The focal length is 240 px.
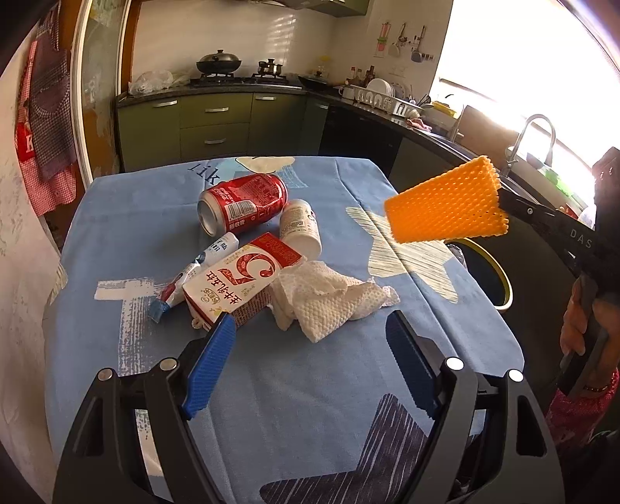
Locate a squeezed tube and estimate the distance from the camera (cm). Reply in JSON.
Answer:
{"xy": [194, 271], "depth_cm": 21.6}

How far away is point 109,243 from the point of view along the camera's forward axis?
0.804ft

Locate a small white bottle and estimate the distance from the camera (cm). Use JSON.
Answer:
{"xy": [300, 229], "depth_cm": 26.0}

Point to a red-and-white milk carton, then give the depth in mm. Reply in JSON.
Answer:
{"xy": [240, 283], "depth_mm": 208}

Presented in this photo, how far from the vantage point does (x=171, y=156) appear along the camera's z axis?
1266 millimetres

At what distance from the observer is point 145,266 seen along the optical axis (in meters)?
0.236

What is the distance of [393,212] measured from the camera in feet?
0.782

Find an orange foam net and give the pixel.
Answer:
[446,206]

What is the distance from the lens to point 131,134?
1.012 meters

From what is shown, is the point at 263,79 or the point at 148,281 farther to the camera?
the point at 263,79

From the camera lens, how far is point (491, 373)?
0.206 metres

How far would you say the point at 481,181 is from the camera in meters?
0.160

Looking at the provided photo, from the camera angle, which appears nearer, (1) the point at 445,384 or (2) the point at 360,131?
(1) the point at 445,384

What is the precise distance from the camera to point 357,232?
356 millimetres

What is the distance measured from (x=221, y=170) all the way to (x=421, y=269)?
37.0 centimetres

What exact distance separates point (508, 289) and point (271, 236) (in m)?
0.549

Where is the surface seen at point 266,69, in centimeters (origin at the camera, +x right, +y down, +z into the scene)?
(-30.6, -138.0, 135.9)

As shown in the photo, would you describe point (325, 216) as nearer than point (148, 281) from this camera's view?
No

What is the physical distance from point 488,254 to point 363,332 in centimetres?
49.9

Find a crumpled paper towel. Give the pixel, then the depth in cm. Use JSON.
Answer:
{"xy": [329, 299], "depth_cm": 21.4}

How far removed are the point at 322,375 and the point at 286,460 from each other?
0.277 ft

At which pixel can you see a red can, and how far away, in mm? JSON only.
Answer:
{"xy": [242, 204], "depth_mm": 268}

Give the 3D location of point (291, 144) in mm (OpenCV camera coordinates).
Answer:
(-122, -835, 1655)
